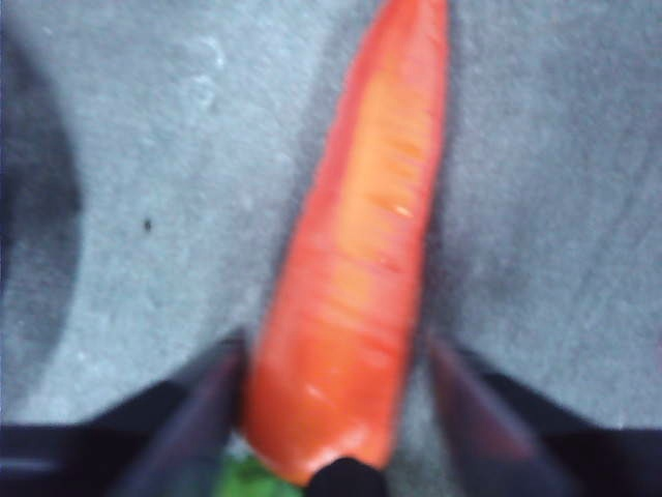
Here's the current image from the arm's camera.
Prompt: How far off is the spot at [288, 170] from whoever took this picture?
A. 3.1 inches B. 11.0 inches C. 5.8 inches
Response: C

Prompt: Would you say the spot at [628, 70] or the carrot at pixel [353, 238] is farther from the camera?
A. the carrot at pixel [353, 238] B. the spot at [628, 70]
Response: B

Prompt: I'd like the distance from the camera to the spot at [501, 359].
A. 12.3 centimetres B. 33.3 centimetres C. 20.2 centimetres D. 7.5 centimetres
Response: A

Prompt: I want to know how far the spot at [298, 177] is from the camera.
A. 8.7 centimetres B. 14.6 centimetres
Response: B

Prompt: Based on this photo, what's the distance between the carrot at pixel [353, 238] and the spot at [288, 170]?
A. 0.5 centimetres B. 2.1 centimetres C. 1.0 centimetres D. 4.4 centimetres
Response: D

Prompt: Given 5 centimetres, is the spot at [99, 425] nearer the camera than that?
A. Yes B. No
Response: B

